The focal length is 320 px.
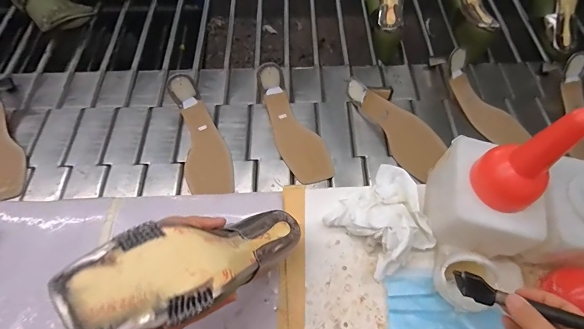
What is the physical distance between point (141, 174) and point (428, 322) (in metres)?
0.50

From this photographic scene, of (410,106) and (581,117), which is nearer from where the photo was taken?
(581,117)

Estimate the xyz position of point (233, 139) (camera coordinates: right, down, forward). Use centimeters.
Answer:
(-10.7, -4.7, 60.5)

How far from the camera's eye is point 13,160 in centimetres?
58.7

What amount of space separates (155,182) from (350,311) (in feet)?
1.22

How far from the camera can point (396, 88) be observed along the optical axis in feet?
2.20

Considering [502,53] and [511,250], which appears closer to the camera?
[511,250]

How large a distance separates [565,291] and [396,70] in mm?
485

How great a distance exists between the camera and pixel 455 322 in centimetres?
39.4

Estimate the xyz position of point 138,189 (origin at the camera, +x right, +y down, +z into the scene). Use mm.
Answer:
(-254, 41, 552)

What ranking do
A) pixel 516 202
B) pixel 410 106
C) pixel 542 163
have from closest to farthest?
1. pixel 542 163
2. pixel 516 202
3. pixel 410 106

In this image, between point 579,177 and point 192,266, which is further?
point 579,177

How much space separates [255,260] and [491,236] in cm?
26.3

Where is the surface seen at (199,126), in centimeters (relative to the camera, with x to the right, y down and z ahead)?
(-16.7, -6.9, 59.8)

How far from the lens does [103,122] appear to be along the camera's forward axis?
62.4cm

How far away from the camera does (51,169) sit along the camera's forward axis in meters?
0.58

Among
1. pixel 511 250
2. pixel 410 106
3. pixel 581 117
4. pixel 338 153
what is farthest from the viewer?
pixel 410 106

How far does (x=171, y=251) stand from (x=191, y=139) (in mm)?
353

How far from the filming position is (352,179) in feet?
1.84

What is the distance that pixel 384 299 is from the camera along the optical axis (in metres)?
0.42

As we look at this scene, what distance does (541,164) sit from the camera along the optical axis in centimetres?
30.7

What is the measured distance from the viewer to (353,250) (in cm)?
44.5

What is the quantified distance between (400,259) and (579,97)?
519mm
